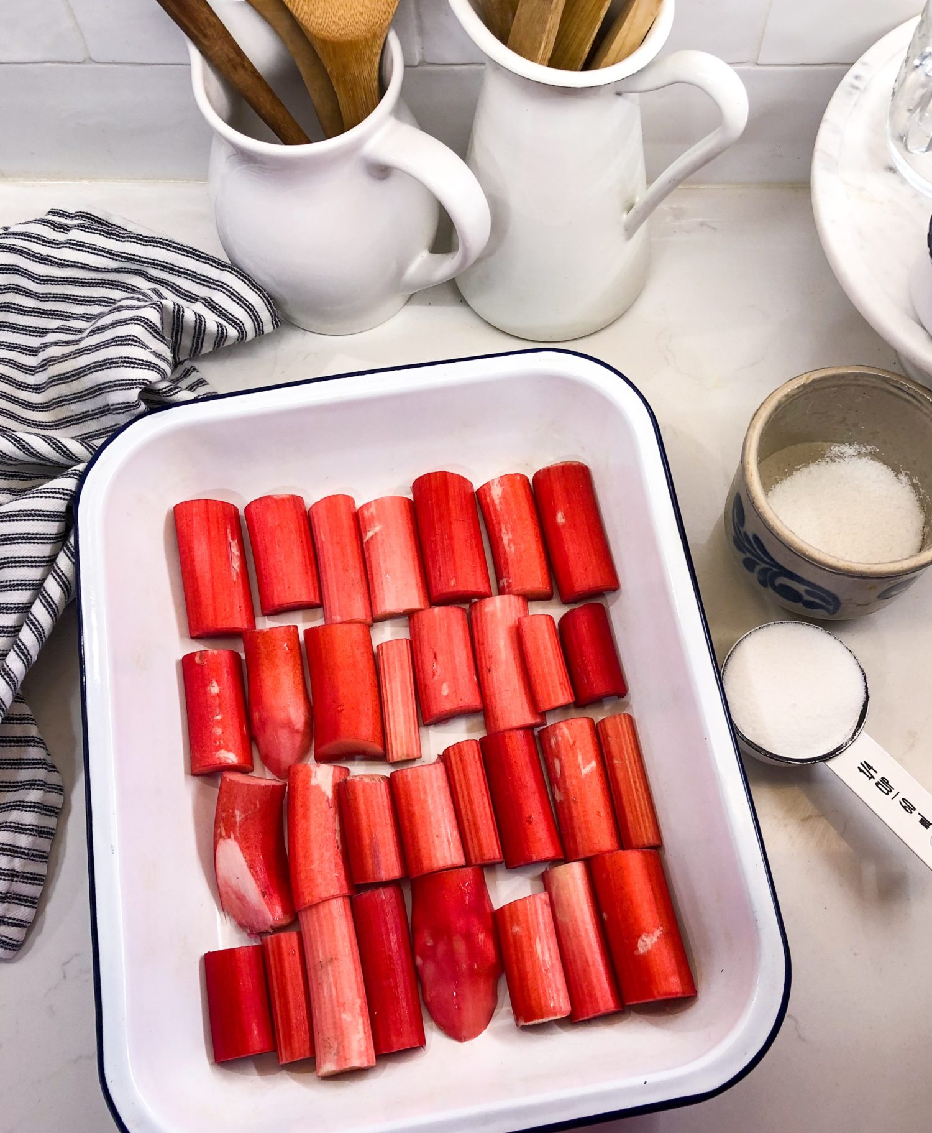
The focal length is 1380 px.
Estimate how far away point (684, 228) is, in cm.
79.2
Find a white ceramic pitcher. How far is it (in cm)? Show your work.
Location: (334, 196)
Edge pixels: (189, 51), (432, 285)
Apparent size = √((432 - 189)² + (285 - 51)²) = 337 px
Real size ≈ 16.4 cm
Depth = focal length · real size / apparent size = 1380 · 16.4 / 337 = 67.2 cm
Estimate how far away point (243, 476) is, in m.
0.71
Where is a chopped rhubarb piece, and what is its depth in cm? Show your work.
Location: (456, 949)
Edge pixels: (447, 870), (466, 1040)
Apparent size = √((466 - 447)² + (1040 - 870)²) = 171 px
Real size ≈ 7.8 cm
Depth = focal length · real size / apparent size = 1380 · 7.8 / 171 = 62.9 cm
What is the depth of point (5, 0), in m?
0.69
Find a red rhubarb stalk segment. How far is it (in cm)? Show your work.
Location: (335, 988)
Edge pixels: (326, 902), (347, 1069)
Apparent size = √((347 - 326)² + (1069 - 902)²) = 168 px
Real size ≈ 7.6 cm
Depth = focal length · real size / apparent size = 1380 · 7.6 / 168 = 62.4 cm
